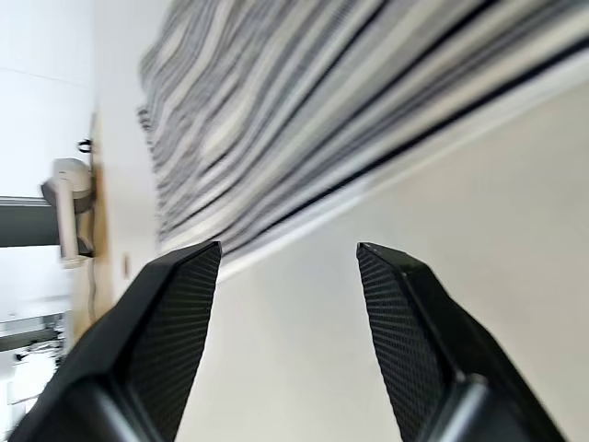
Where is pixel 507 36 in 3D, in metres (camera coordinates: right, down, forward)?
(0.071, -0.067, 0.092)

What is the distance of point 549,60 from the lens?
8.5cm

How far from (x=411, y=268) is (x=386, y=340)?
2.2 cm

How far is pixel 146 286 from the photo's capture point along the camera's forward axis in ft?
0.210

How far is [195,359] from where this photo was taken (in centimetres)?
7.8

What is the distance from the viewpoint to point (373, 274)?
0.086 meters

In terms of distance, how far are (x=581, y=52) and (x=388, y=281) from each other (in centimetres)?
9.0

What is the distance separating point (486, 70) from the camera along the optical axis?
0.096 metres

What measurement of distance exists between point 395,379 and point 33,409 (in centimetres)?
7.4

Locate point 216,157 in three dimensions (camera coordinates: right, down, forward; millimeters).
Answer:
(-62, -61, 214)

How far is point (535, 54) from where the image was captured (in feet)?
0.288

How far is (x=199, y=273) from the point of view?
0.266 ft

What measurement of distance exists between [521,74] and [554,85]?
1.0 centimetres

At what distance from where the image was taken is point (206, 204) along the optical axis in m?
0.226

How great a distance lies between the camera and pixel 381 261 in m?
0.077

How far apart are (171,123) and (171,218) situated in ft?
0.305

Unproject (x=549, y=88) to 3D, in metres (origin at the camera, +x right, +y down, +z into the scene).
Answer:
(0.079, -0.046, 0.085)
